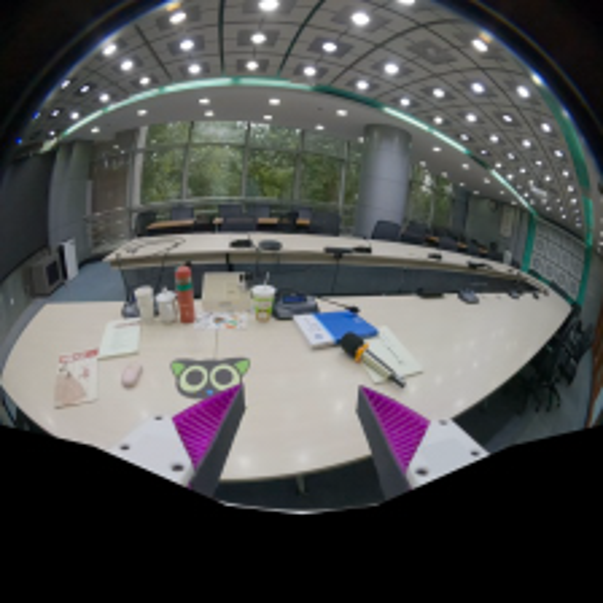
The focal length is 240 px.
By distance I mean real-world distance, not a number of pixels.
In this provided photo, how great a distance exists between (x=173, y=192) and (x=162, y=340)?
512.3 centimetres

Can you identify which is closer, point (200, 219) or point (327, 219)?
point (200, 219)

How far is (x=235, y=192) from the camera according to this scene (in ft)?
16.297

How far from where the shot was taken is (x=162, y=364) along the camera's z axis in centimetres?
62.4

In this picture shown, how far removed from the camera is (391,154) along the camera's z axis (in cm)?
357.1

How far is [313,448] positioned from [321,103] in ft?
14.689

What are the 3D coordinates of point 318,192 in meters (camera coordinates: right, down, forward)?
(0.443, -2.803, 5.654)

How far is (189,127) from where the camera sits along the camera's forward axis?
3763 millimetres

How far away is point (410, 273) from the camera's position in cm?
274.6

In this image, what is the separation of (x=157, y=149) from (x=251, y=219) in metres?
3.712

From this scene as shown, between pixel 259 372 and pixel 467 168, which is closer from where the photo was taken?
pixel 259 372

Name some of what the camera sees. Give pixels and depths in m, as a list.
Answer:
- large cream table (297, 372): 0.685 m

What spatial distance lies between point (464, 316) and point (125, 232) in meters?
6.090

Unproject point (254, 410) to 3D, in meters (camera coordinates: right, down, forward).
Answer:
(-0.119, 0.275, 0.537)

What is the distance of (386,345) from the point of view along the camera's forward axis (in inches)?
32.79

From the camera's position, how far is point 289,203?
5530 mm

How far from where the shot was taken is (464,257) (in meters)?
3.414

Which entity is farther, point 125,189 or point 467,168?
point 467,168
